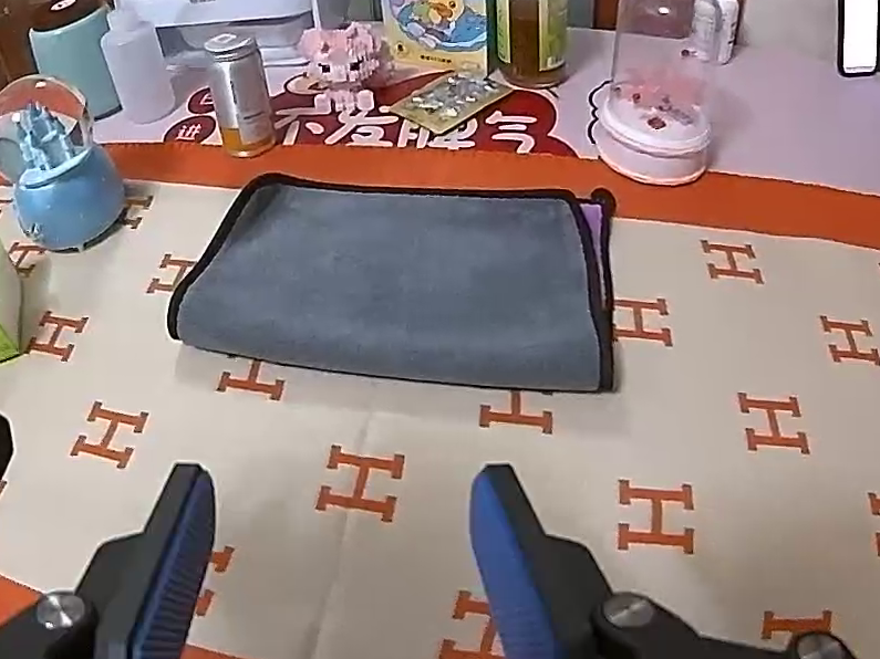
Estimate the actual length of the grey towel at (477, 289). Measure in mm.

Approx. 304 millimetres.

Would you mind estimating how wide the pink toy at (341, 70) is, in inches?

Approx. 3 inches.

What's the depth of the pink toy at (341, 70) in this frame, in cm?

Approx. 64 centimetres.

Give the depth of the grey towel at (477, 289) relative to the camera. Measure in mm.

Approx. 466 millimetres.

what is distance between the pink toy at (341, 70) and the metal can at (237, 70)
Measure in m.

Approx. 0.12 metres.

